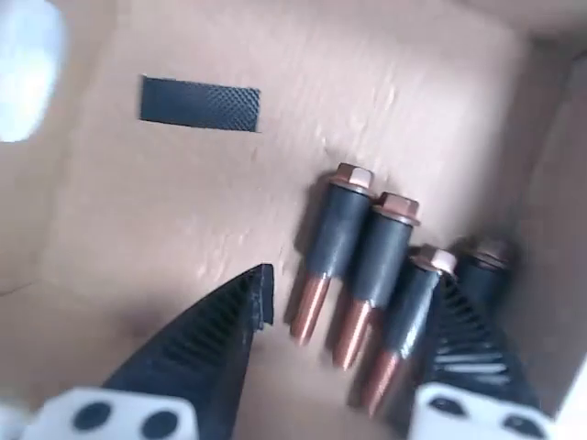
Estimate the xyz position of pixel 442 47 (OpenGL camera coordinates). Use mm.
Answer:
(55, 67, -162)

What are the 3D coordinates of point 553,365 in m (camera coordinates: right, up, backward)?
(0.074, -0.043, -0.122)

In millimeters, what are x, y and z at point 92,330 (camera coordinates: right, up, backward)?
(-82, -43, -163)

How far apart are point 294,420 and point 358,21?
6.09 inches

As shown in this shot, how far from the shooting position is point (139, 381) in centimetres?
8.4

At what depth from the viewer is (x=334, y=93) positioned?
164 millimetres

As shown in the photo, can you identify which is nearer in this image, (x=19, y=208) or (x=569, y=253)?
(x=569, y=253)

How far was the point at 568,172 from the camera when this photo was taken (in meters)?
0.143

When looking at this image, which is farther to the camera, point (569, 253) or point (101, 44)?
point (101, 44)

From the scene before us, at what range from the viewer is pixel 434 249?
0.159m

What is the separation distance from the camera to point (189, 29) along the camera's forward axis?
0.536 feet

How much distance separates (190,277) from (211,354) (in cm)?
8.3

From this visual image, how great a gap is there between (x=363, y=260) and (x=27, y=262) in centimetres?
13.7

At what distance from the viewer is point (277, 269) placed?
0.562ft

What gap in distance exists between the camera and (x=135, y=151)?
6.64 inches

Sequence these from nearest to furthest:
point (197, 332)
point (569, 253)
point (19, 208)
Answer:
point (197, 332) → point (569, 253) → point (19, 208)

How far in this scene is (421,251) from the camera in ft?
0.538

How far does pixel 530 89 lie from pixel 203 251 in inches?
5.73

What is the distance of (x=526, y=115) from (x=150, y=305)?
0.170 metres

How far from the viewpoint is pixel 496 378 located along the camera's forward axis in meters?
0.085

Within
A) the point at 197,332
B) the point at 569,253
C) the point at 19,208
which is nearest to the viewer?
the point at 197,332

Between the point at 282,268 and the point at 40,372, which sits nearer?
the point at 40,372

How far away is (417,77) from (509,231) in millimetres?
71
